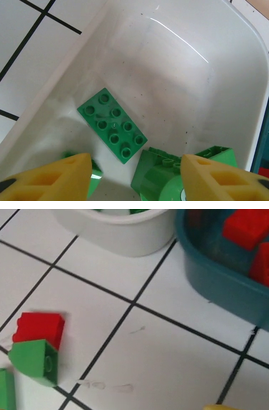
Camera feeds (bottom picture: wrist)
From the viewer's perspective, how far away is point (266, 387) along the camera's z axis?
0.22m

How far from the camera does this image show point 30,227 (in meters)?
0.33

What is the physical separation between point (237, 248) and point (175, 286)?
0.07 metres

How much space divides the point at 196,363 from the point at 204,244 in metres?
0.12

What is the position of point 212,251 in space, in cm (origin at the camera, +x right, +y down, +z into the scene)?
(7.1, -5.4, 27.5)

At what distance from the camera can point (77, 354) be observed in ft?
0.79

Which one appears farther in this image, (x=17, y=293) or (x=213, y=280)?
(x=17, y=293)

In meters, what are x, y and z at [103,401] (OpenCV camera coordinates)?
(-0.024, 0.073, 0.220)

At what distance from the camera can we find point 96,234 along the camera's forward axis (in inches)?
10.42

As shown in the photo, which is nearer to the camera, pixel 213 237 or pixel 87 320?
pixel 87 320

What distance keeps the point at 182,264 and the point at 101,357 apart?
4.64 inches

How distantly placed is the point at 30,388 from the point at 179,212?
7.29 inches

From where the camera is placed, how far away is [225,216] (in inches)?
11.40

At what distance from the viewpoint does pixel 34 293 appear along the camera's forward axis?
0.910ft

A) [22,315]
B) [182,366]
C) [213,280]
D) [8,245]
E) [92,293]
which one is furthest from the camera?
[8,245]

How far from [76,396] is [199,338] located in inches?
4.38

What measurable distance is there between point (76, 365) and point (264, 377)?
14.6 centimetres

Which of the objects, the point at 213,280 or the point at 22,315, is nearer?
the point at 213,280

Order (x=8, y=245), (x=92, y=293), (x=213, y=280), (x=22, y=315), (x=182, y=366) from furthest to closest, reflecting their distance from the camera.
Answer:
(x=8, y=245), (x=92, y=293), (x=22, y=315), (x=182, y=366), (x=213, y=280)

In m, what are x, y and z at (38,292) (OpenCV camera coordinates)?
(-0.098, -0.018, 0.278)

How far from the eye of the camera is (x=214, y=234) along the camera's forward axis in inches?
11.07

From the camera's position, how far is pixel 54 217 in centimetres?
32.8

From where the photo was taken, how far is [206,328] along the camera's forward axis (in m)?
0.24
